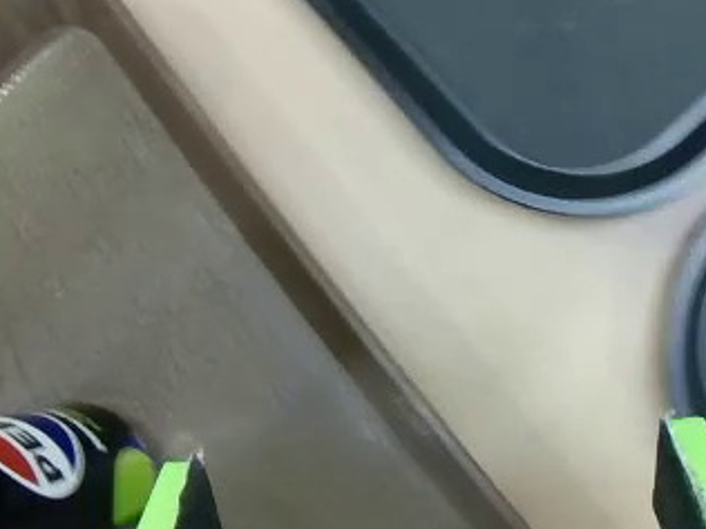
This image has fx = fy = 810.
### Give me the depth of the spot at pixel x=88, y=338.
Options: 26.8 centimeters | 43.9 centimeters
26.8 centimeters

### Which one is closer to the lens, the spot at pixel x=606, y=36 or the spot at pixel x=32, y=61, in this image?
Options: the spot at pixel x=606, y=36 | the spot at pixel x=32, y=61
the spot at pixel x=606, y=36

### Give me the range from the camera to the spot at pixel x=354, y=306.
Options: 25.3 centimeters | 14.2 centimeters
25.3 centimeters

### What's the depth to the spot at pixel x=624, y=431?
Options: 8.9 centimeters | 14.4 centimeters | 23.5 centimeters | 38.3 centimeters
23.5 centimeters

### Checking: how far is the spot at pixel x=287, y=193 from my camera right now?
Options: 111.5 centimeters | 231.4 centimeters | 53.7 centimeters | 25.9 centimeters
25.9 centimeters

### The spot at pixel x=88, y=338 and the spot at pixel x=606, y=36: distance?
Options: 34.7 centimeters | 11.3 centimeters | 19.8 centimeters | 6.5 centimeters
19.8 centimeters

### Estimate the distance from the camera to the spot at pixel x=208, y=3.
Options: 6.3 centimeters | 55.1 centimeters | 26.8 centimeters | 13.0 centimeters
26.8 centimeters

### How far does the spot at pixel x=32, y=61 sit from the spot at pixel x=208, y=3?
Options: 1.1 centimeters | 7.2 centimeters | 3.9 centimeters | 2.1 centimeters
7.2 centimeters

